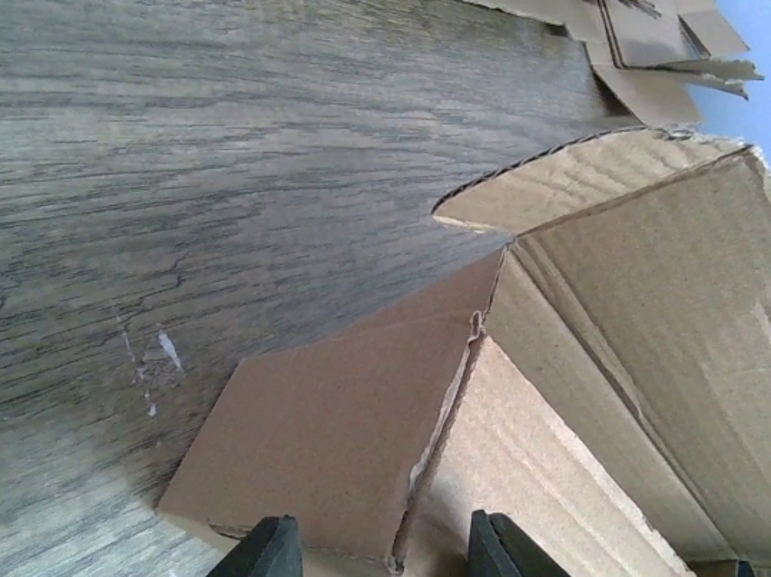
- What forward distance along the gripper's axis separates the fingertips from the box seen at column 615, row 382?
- 56 millimeters
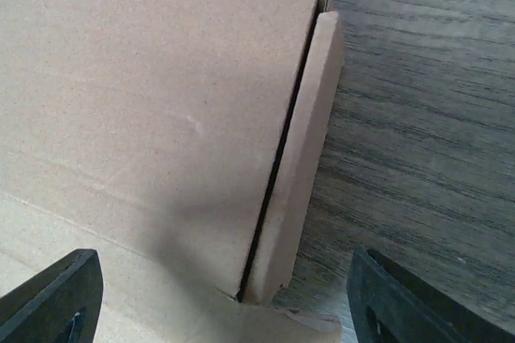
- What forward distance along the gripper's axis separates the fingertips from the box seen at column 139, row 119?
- 40 millimeters
